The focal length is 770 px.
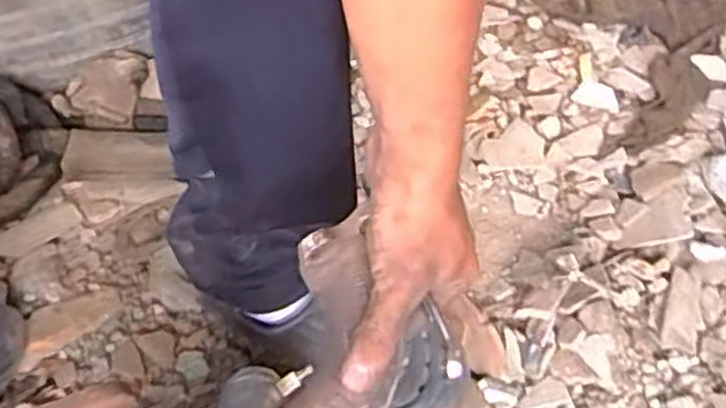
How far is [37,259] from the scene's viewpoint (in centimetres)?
78.3

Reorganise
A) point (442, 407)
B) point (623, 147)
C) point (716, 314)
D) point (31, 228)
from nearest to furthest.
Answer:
point (442, 407), point (716, 314), point (31, 228), point (623, 147)

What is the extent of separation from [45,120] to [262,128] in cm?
49.9

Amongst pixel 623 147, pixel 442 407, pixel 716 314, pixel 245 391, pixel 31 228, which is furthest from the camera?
pixel 623 147

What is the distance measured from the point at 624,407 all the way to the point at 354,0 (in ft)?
1.554

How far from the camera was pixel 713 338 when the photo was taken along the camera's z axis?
713 mm

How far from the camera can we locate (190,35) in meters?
0.445

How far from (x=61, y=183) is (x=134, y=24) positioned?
0.200 metres

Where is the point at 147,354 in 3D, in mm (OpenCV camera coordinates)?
(-194, 134, 713)

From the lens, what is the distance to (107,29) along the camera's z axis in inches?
34.60

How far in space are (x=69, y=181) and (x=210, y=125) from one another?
1.344ft

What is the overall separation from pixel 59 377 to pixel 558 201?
1.751 feet

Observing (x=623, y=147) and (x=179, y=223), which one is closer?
(x=179, y=223)

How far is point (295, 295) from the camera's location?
0.626 metres

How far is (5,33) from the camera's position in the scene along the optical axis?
0.860 metres

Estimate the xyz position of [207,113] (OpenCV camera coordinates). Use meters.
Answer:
(-0.099, -0.058, 0.489)

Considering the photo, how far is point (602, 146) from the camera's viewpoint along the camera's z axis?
0.913 meters

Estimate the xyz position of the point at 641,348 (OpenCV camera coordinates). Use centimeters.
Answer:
(24.9, 12.8, 70.0)

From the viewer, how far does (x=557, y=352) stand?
69.6 centimetres

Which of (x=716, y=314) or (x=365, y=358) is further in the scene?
(x=716, y=314)

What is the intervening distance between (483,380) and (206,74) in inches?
14.85

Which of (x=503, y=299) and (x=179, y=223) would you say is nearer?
(x=179, y=223)

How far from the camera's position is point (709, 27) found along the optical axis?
1.045m
